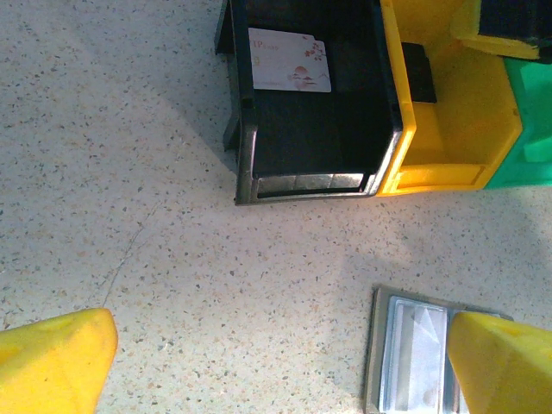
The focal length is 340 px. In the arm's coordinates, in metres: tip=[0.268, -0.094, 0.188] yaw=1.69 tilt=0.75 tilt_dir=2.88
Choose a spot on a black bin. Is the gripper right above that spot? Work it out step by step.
Black bin: at (311, 129)
Going straight down, the gripper lands at: (207, 298)
Gap right in the picture ≈ 0.085 m
Gap up in the picture ≈ 0.148 m
Picture right, in the arm's axes = (cos(yaw), sin(yaw)) = (cos(1.69), sin(1.69)) = (-0.119, 0.993)
Picture up, in the arm's axes = (-sin(yaw), cos(yaw)) = (-0.993, -0.119)
Move = gap right × picture right + gap up × picture up = 0.085 × (-0.119, 0.993) + 0.148 × (-0.993, -0.119) = (-0.157, 0.067) m
Goal = tip + move = (0.268, -0.094) + (-0.157, 0.067) = (0.111, -0.027) m
Distance to move = √((-0.157)² + 0.067²) = 0.171 m
Lined up (within 0.02 m)? 0.171 ≥ 0.02, so no
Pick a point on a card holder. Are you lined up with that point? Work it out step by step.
Card holder: at (408, 345)
Going straight down, the gripper lands at: (207, 298)
Gap right in the picture ≈ 0.172 m
Gap up in the picture ≈ -0.042 m
Picture right, in the arm's axes = (cos(yaw), sin(yaw)) = (cos(1.69), sin(1.69)) = (-0.119, 0.993)
Picture up, in the arm's axes = (-sin(yaw), cos(yaw)) = (-0.993, -0.119)
Move = gap right × picture right + gap up × picture up = 0.172 × (-0.119, 0.993) + (-0.042) × (-0.993, -0.119) = (0.021, 0.176) m
Goal = tip + move = (0.268, -0.094) + (0.021, 0.176) = (0.289, 0.082) m
Distance to move = √(0.021² + 0.176²) = 0.177 m
Lined up (within 0.02 m)? 0.177 ≥ 0.02, so no
